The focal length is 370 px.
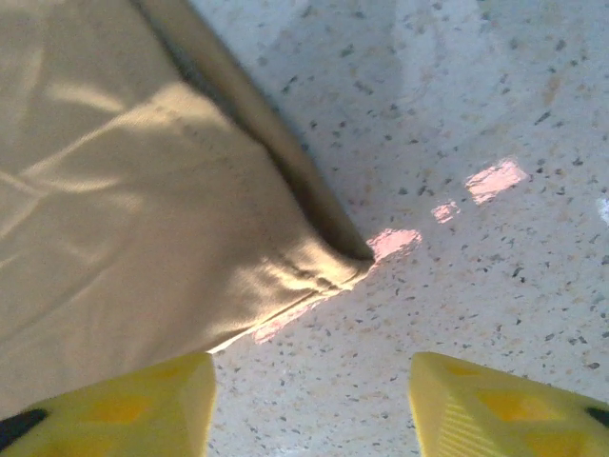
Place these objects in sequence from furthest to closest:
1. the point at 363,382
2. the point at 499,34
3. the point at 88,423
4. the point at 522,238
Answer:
the point at 363,382, the point at 522,238, the point at 499,34, the point at 88,423

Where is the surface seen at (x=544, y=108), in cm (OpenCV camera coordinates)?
(6.5, -3.4, 10.1)

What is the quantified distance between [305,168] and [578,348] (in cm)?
12.3

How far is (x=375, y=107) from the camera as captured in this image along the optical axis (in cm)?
10.5

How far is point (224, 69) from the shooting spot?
0.340 ft

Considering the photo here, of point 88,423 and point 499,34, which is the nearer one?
point 88,423

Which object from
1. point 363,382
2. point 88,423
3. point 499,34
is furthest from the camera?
point 363,382

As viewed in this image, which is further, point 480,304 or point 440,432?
point 480,304

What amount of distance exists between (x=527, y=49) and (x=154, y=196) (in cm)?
11.7

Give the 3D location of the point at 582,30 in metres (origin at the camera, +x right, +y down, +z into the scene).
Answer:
(0.069, -0.050, 0.092)

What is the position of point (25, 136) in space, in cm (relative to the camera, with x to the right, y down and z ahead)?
(-9.0, -3.1, 11.8)

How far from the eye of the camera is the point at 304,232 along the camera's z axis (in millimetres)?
123

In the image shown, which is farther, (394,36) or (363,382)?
(363,382)

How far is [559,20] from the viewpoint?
9.1 cm

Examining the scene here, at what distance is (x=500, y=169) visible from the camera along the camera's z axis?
4.32 inches

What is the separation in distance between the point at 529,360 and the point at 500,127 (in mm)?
94

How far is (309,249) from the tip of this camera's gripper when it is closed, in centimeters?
4.3

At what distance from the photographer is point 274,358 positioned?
0.154 metres

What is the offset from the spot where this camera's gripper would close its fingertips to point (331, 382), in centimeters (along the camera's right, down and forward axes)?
(1.0, 2.9, 6.5)

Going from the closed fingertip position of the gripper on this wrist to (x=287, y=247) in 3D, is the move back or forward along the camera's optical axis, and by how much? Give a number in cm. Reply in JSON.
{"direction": "forward", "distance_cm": 3.5}

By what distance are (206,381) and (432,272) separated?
8.1 cm

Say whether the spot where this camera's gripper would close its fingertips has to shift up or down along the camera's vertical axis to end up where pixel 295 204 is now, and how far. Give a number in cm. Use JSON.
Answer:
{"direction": "up", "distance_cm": 4.3}

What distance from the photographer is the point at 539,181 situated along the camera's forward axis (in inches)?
4.33

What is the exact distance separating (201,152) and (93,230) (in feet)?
0.173

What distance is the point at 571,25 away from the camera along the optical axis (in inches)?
3.59

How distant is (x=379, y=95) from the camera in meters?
0.103

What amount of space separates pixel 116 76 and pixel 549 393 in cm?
13.1
